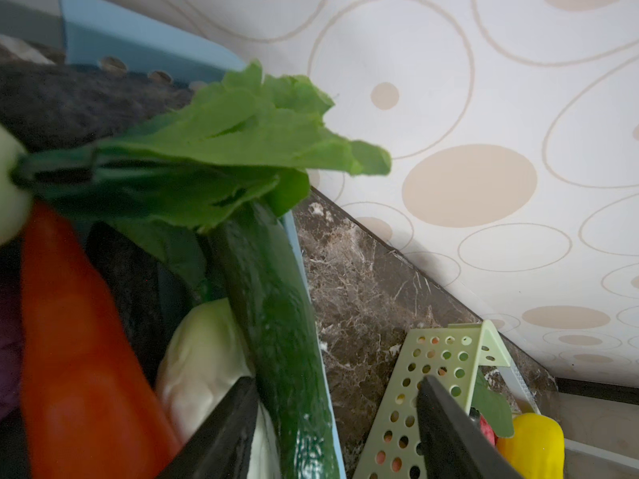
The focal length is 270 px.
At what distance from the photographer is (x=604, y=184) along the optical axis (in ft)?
0.599

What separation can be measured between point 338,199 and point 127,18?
196 mm

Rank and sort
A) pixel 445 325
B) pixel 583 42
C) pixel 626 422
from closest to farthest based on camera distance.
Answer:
pixel 583 42
pixel 445 325
pixel 626 422

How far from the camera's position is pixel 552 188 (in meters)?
0.198

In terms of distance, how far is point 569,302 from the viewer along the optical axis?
0.342m

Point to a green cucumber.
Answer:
[275,323]

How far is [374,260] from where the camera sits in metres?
0.278

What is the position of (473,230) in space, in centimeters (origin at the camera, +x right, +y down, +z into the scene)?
(16.0, -0.9, 26.7)

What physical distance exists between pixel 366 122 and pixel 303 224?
90 millimetres

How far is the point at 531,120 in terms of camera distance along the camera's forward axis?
6.31 inches

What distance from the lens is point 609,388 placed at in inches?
23.24

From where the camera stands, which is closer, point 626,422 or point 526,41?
point 526,41

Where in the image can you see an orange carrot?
(72, 331)

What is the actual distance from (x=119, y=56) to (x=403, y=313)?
11.40 inches

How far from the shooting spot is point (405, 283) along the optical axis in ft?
1.000

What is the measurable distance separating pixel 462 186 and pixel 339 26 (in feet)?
0.492

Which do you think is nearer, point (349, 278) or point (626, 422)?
point (349, 278)

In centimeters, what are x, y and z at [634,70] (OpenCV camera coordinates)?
(15.9, -8.0, 12.5)

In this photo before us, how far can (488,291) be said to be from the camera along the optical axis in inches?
14.66
